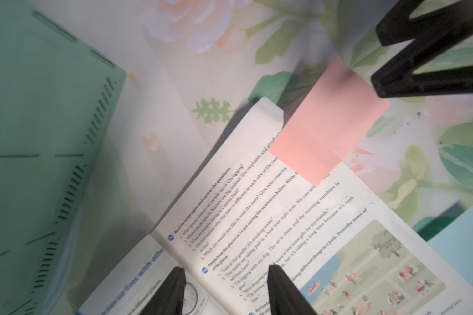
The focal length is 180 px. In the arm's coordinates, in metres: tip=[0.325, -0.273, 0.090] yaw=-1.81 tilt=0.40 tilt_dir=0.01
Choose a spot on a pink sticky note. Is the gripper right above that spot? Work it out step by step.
Pink sticky note: pixel (334, 137)
Where the gripper would land: (237, 212)
Error right in the picture ≈ 0.082 m
Error up in the picture ≈ 0.064 m
Picture right, in the arm's axes = (cos(yaw), sin(yaw)) = (cos(-1.81), sin(-1.81)) = (-0.237, -0.972)
Picture up, in the arm's axes = (-sin(yaw), cos(yaw)) = (0.972, -0.237)
Move = error right × picture right + error up × picture up = 0.082 × (-0.237, -0.972) + 0.064 × (0.972, -0.237) = (0.043, -0.095) m
Goal = tip + move = (0.325, -0.273) + (0.043, -0.095) = (0.368, -0.368) m
Length of the move = √(0.043² + (-0.095)²) = 0.104 m
Lined up (within 0.02 m)? 0.104 ≥ 0.02, so no
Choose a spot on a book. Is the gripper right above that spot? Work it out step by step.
Book: pixel (250, 218)
Where the gripper would land: (237, 212)
Error right in the picture ≈ 0.013 m
Error up in the picture ≈ -0.004 m
Picture right, in the arm's axes = (cos(yaw), sin(yaw)) = (cos(-1.81), sin(-1.81)) = (-0.237, -0.972)
Picture up, in the arm's axes = (-sin(yaw), cos(yaw)) = (0.972, -0.237)
Move = error right × picture right + error up × picture up = 0.013 × (-0.237, -0.972) + (-0.004) × (0.972, -0.237) = (-0.007, -0.012) m
Goal = tip + move = (0.325, -0.273) + (-0.007, -0.012) = (0.318, -0.285) m
Length of the move = √((-0.007)² + (-0.012)²) = 0.014 m
Lined up (within 0.02 m)? 0.014 < 0.02, so yes
